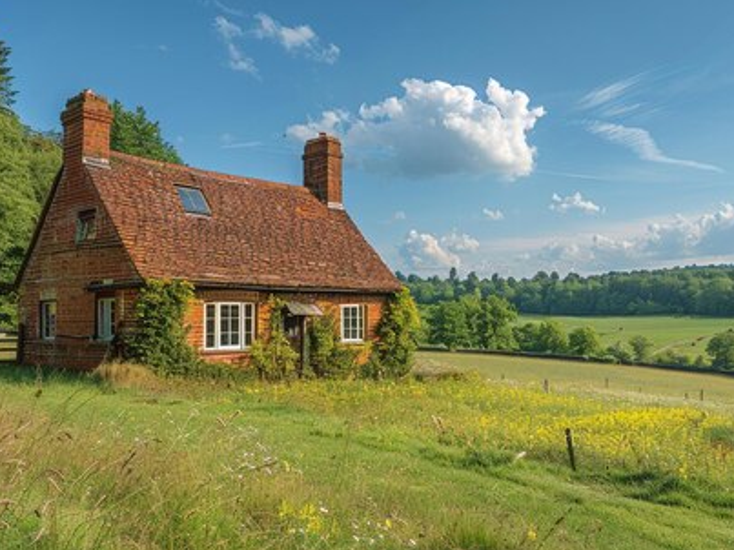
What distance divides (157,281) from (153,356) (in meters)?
2.29

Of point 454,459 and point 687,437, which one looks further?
point 687,437

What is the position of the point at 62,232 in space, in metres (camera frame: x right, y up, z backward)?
(-10.84, 1.54, -23.10)

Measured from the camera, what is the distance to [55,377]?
19.1 metres

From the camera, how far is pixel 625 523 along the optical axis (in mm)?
7516

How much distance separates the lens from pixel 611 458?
10856mm

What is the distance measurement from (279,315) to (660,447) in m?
14.1

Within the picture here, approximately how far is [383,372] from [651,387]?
28.6 metres

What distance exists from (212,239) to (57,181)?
6221 mm

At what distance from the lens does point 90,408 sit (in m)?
12.7

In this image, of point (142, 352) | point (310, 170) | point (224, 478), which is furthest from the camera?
point (310, 170)

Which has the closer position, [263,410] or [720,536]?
[720,536]

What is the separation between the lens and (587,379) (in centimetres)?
4620

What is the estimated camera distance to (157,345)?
19253 mm

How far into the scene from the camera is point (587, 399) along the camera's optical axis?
24.0m

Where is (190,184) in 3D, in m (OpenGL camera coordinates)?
(-6.79, 3.51, -24.40)

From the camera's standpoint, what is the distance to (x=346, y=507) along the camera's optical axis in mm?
6160

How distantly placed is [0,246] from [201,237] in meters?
18.3

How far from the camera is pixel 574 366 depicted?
187 feet

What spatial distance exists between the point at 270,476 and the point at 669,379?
52.4 metres

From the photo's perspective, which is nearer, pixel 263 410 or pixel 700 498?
pixel 700 498

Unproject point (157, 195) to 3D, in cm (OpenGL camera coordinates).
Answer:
(-746, 286, -2273)

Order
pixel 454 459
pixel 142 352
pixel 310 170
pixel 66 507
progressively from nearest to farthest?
pixel 66 507, pixel 454 459, pixel 142 352, pixel 310 170
